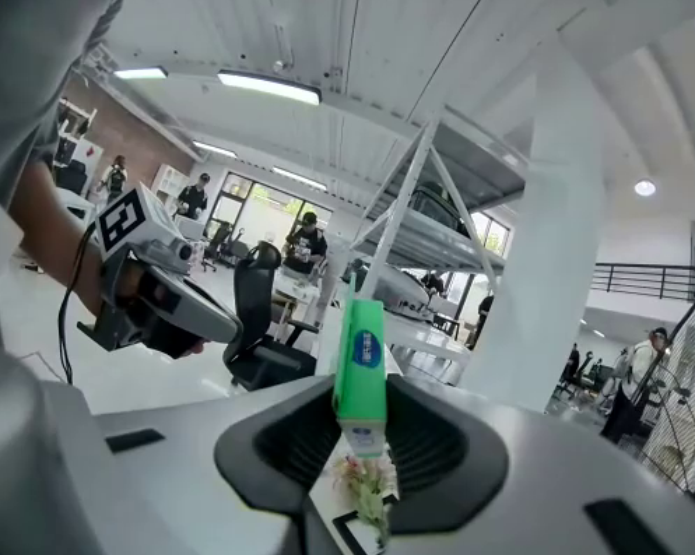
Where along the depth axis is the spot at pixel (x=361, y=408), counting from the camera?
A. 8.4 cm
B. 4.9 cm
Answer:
A. 8.4 cm
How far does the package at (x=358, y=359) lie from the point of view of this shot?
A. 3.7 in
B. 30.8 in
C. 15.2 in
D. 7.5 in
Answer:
A. 3.7 in
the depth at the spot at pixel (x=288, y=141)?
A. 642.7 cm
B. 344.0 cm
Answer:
B. 344.0 cm
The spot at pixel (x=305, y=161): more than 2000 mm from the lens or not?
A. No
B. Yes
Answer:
B. Yes
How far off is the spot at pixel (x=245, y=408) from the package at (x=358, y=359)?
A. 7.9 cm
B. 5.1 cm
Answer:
B. 5.1 cm
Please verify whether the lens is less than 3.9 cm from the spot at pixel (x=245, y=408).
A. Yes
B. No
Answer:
B. No
